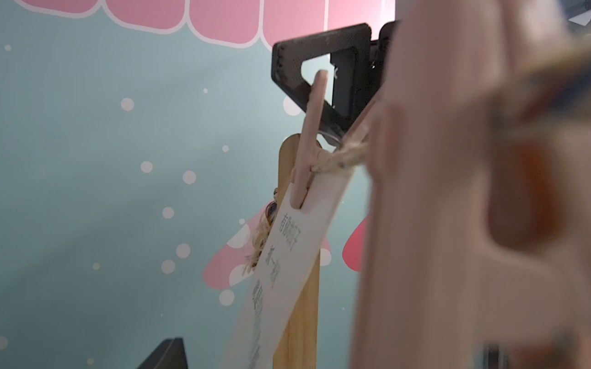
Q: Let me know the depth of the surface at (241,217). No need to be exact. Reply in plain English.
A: The surface at (241,217) sits about 45 cm away.
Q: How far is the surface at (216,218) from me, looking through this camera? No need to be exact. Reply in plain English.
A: That's 44 cm.
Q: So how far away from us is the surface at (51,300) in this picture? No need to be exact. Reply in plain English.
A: Approximately 37 cm.
